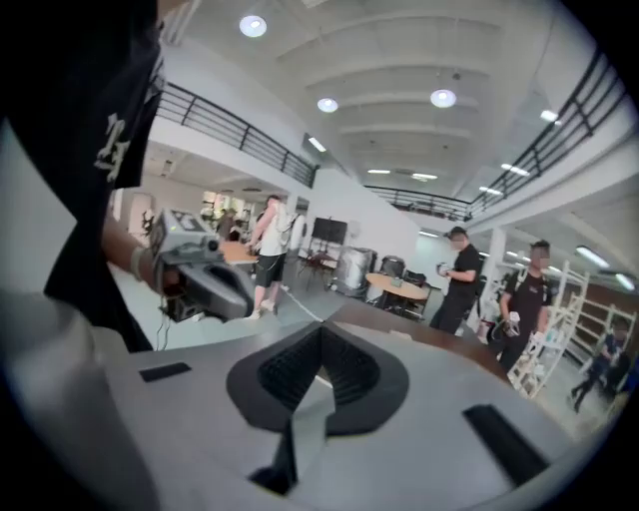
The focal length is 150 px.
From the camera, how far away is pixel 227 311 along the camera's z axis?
0.383 ft

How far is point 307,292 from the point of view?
2.367 metres

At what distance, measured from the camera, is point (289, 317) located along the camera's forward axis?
174.2cm

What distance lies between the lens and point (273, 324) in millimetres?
1560

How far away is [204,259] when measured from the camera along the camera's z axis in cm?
15.3

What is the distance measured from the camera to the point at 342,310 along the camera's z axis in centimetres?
81.4

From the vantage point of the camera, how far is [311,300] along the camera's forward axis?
2192 millimetres
